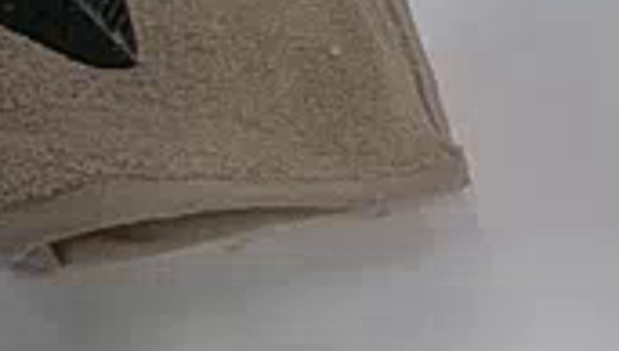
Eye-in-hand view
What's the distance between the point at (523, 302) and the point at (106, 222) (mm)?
154 mm
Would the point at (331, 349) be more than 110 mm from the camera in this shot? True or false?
true
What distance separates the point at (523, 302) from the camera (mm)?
291 mm
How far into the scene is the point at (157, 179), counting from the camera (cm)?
23.7 cm
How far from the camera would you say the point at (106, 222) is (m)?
0.229 m
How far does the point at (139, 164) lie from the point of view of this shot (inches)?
9.5 in
